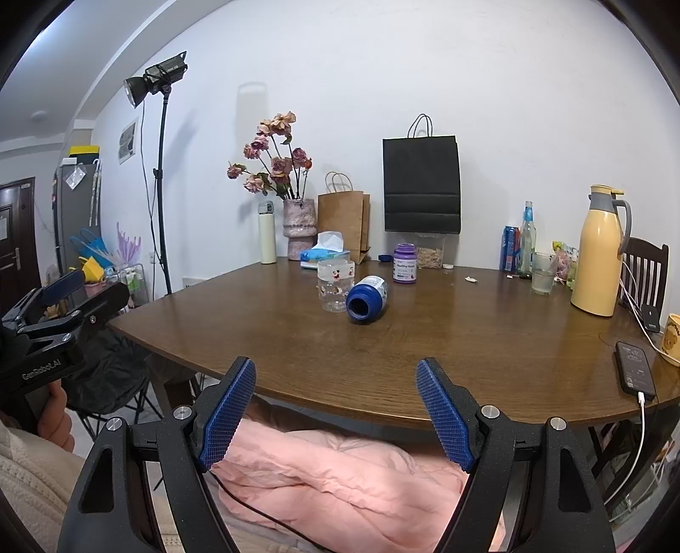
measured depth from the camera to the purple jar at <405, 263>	65 cm
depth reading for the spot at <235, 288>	65 cm
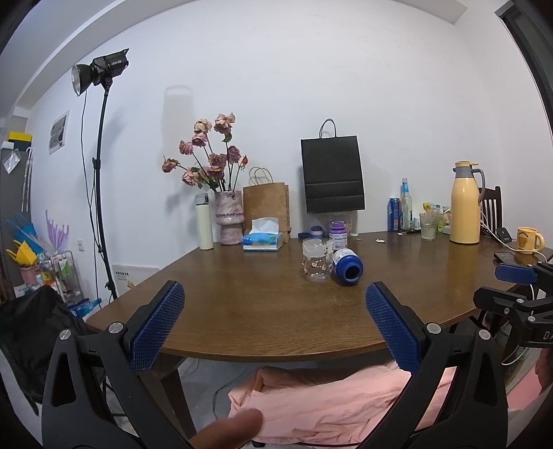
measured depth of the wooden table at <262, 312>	36 cm
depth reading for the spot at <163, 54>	92 cm
